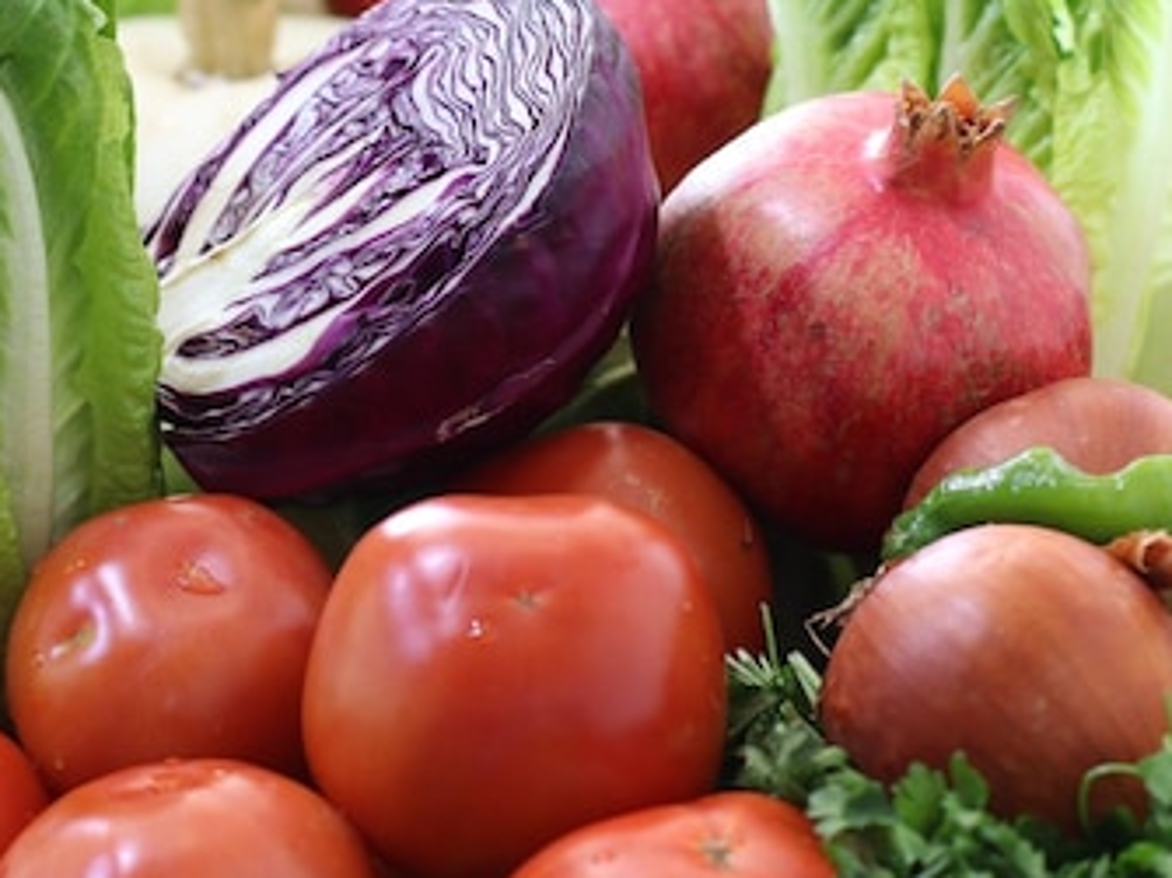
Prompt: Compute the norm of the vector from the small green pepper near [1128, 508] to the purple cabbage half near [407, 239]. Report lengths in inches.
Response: 6.8 in

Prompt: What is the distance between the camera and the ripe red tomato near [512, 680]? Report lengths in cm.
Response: 76.3 cm

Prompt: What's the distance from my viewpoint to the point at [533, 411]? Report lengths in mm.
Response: 864 mm

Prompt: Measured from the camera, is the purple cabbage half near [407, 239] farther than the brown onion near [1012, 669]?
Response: yes

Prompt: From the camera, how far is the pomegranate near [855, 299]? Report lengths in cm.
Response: 84.6 cm

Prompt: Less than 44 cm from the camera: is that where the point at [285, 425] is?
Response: no

